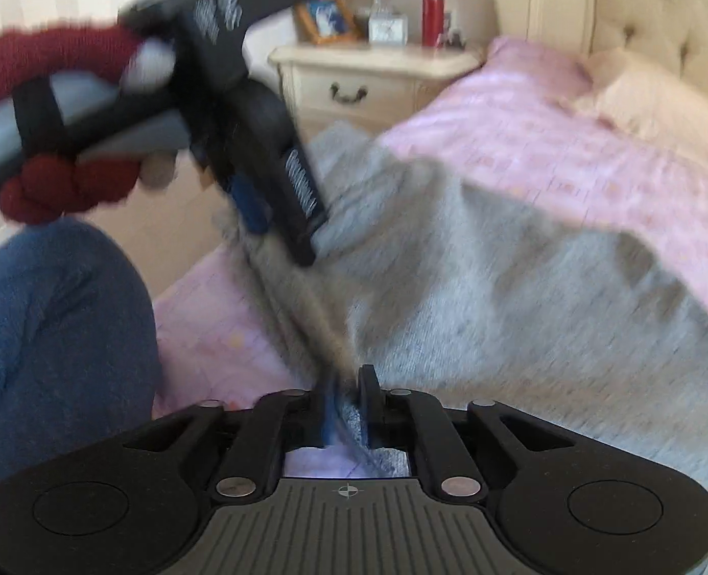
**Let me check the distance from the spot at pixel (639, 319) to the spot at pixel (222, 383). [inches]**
10.8

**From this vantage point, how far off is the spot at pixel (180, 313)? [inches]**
9.8

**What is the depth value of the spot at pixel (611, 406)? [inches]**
6.8

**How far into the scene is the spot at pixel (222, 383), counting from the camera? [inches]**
8.2

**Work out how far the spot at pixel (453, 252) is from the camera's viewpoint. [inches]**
9.1

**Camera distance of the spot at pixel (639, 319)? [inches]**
8.1

